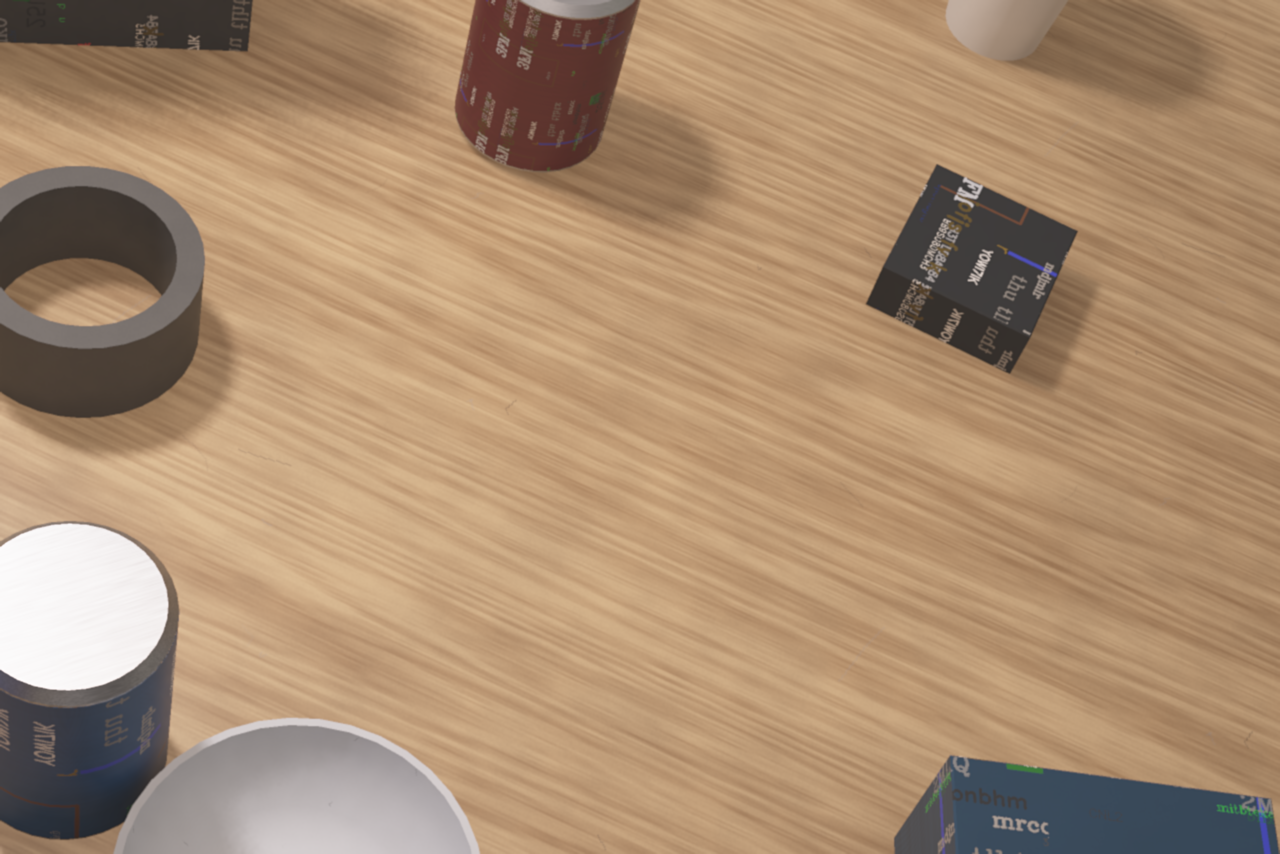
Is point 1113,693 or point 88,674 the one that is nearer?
point 88,674

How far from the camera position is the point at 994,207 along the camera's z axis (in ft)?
3.552

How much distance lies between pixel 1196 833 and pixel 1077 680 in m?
0.130

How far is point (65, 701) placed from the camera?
2.430 ft

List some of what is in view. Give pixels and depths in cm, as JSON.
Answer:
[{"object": "can", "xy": [82, 676], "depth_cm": 74.4}]

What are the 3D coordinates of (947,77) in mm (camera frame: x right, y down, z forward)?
(163, -185, 1176)

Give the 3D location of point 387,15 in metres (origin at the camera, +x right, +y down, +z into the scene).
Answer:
(-0.127, -0.207, 1.116)

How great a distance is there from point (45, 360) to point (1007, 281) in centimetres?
44.5

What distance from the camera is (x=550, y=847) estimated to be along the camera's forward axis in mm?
865

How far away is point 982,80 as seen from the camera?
1.180m

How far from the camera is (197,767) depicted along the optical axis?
2.698 feet

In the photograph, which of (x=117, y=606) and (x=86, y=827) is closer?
(x=117, y=606)

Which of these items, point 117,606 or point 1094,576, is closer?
point 117,606

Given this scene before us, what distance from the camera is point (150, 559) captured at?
776 mm

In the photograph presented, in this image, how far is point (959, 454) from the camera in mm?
1025

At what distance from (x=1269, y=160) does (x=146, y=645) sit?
2.299 feet

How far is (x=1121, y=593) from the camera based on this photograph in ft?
3.272

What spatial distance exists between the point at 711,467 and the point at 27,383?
0.296 metres
